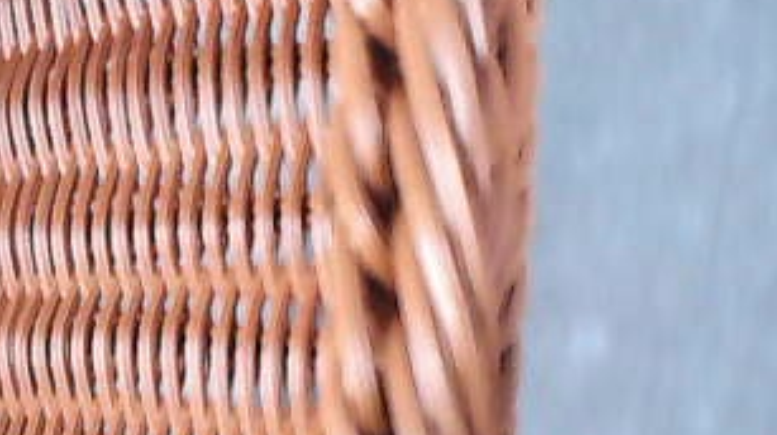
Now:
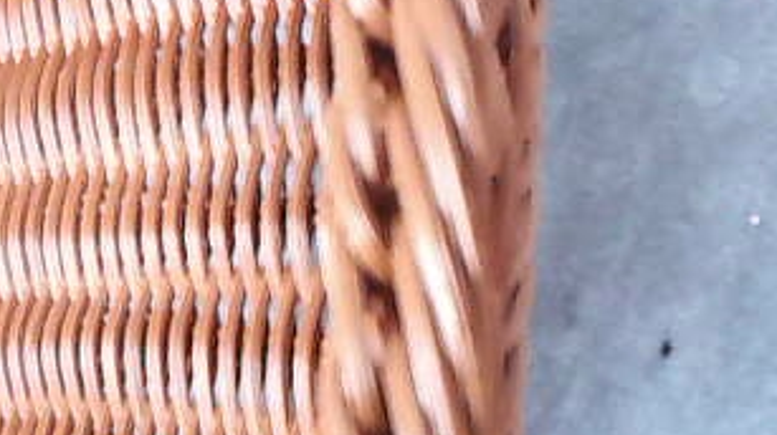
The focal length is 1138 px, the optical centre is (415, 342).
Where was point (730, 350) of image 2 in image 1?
out of view
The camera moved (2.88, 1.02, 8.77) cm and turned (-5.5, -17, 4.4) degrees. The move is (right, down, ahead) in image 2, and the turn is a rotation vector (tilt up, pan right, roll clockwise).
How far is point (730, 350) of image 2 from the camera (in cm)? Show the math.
In image 1: out of view, so can't triangulate
Depth by eye ≈ 23.7 cm
